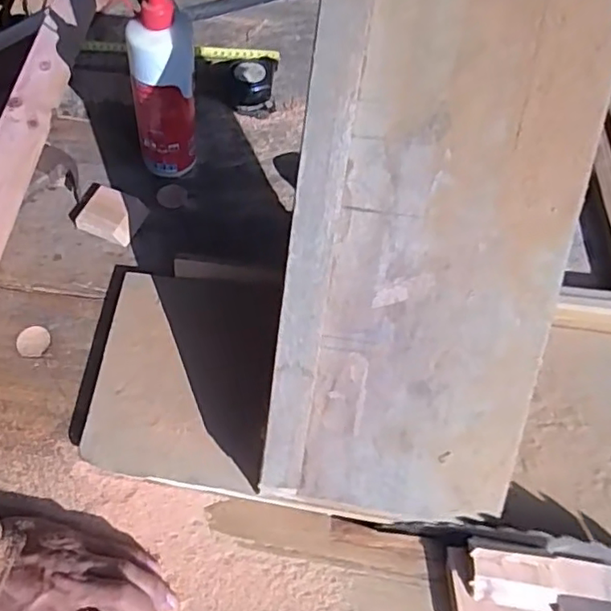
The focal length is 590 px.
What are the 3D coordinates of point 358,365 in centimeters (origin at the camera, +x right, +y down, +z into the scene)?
(3.3, 4.3, 45.3)

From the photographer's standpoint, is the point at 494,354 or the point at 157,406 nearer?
the point at 494,354

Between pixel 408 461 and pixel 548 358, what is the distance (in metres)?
0.198

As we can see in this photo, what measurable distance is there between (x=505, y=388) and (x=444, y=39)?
243mm

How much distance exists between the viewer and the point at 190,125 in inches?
24.92

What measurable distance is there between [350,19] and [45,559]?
0.439m

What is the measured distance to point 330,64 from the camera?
0.385 m

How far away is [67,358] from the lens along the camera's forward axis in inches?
21.75

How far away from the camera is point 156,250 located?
25.22 inches

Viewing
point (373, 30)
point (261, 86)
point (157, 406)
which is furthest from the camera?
point (261, 86)

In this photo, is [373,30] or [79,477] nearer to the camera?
[373,30]

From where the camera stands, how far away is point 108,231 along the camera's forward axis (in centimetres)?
62.4

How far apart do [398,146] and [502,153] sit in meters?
0.066

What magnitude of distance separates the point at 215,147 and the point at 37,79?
0.251m

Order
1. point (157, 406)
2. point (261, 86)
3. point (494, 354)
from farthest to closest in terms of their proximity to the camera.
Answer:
1. point (261, 86)
2. point (157, 406)
3. point (494, 354)

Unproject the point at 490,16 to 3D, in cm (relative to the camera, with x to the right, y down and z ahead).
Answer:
(11.2, -18.5, 40.2)

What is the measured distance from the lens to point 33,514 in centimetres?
47.7

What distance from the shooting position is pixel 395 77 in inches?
15.84

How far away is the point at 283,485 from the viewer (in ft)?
1.504

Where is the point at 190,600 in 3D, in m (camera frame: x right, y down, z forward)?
(-0.095, 0.233, 0.469)

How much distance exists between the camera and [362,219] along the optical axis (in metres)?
0.427

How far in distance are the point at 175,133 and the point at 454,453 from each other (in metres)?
0.420
